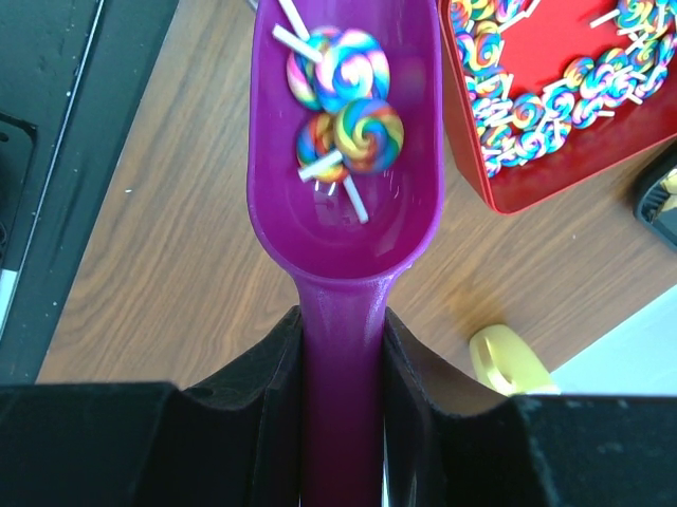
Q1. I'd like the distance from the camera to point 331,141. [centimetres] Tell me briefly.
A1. It's 12.6 cm away.

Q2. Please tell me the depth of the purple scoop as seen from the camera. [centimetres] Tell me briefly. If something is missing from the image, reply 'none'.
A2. I'd estimate 12.5 cm.

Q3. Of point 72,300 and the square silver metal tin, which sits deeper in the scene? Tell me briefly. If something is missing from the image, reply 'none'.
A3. none

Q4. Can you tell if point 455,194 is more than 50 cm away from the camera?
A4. No

